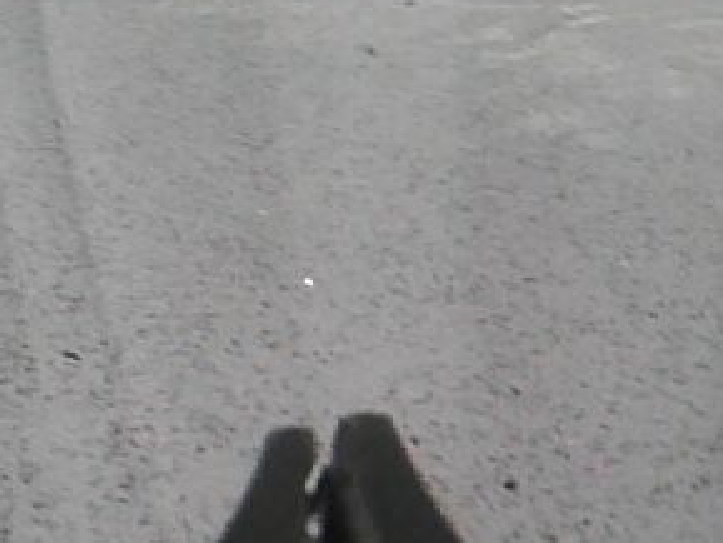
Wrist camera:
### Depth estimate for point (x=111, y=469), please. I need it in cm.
29.4 centimeters.

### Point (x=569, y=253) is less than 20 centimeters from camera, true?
No.

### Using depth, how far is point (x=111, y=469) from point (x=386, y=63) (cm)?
28.9 centimeters.

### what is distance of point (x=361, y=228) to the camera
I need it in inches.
15.8 inches.

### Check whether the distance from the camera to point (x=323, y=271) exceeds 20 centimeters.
Yes.

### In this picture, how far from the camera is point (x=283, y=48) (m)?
0.556 meters.

